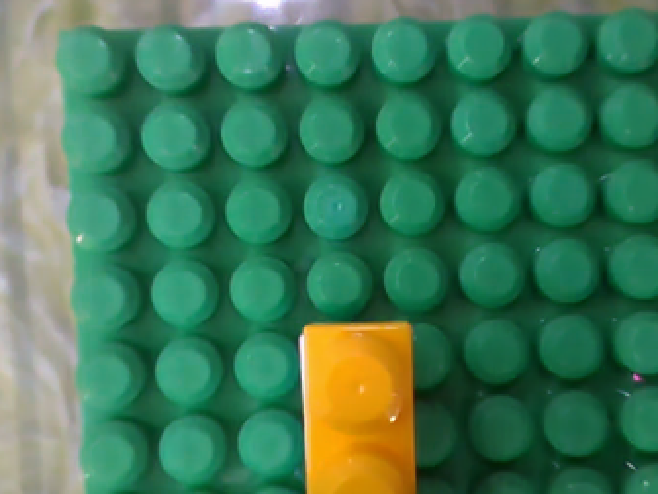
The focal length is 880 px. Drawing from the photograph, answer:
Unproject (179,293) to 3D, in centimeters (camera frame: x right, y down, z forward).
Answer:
(-6.0, 1.9, 36.0)

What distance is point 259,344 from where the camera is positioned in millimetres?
360

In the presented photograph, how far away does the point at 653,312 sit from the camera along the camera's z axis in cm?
36.4

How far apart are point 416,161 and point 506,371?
0.310 feet

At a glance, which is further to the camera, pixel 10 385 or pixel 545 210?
pixel 10 385

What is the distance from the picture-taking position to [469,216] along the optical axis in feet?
1.186

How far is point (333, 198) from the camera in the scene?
36.1 centimetres

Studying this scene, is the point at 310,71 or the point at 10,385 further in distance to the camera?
the point at 10,385

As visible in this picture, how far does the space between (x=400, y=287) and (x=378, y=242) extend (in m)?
0.021

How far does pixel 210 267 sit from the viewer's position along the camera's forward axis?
367mm

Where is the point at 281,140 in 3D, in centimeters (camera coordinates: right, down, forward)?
(-1.9, -4.3, 36.2)

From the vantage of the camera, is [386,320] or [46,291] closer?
[386,320]

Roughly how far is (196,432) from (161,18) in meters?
0.196

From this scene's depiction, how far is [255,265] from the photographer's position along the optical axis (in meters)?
0.361

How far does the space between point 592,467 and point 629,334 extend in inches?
2.30

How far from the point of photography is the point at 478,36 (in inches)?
14.23

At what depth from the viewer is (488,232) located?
0.366 m

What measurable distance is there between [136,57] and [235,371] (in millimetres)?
134

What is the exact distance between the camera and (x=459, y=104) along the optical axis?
363 mm

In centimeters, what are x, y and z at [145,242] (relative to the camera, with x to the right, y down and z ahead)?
(-7.5, -0.2, 36.7)

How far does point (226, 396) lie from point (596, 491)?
0.517 ft
